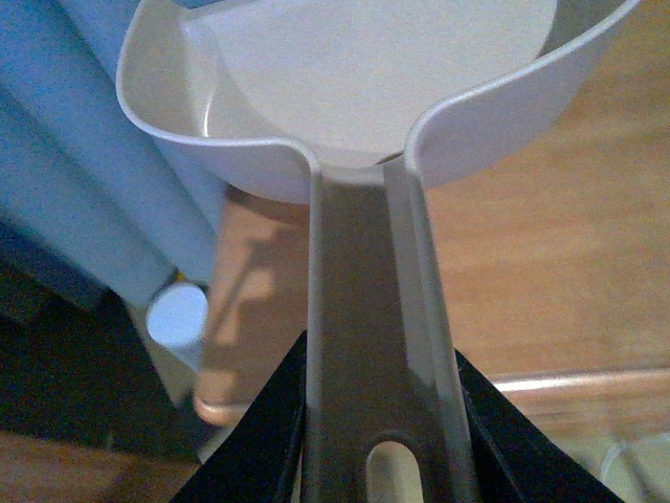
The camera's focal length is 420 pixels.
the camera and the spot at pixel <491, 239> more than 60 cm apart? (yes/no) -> No.
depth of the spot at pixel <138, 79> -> 17.4 cm.
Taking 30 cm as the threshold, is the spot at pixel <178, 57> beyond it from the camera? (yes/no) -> No.
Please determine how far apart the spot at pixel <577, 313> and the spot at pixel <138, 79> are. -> 28.1 cm.
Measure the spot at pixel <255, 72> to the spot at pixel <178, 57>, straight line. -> 3.8 cm.
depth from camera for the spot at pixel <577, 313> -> 26.9 cm.
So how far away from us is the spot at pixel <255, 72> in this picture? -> 20.9 cm.
